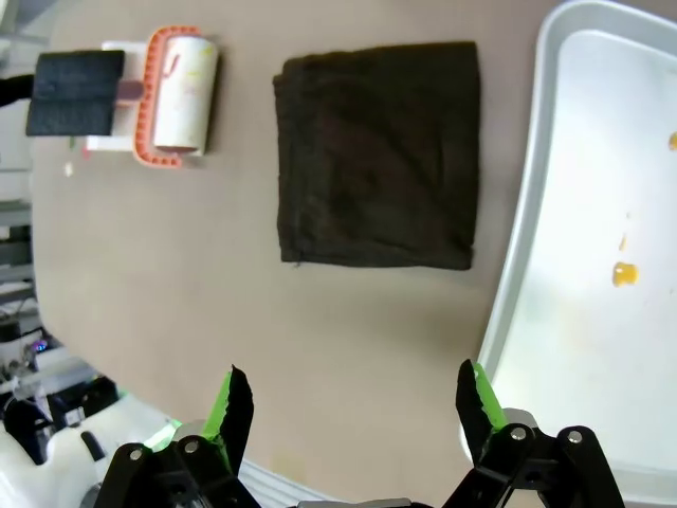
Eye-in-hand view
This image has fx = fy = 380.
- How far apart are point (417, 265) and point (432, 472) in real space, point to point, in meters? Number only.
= 0.188
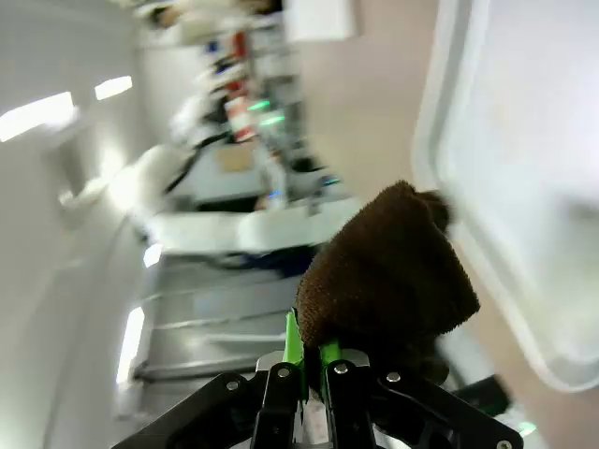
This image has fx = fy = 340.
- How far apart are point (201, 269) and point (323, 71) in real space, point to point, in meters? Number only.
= 4.231
